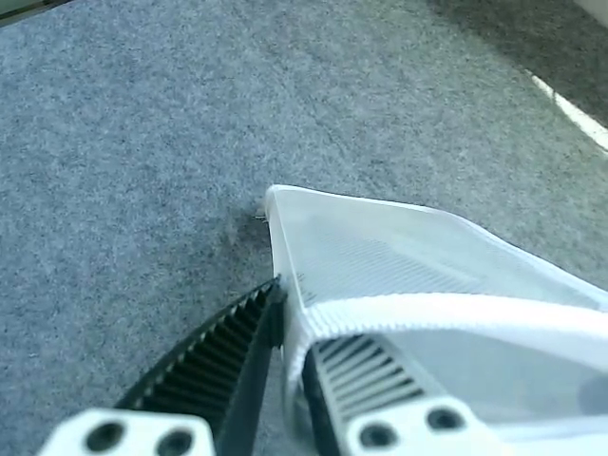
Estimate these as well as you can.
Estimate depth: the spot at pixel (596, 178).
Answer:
approx. 34.5 cm
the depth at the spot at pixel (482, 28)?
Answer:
approx. 40.1 cm
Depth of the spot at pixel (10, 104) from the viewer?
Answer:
approx. 32.5 cm
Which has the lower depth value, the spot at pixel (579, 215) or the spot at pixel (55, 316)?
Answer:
the spot at pixel (55, 316)
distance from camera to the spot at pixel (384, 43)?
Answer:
approx. 38.3 cm
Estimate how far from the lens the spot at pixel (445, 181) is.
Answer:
approx. 33.1 cm
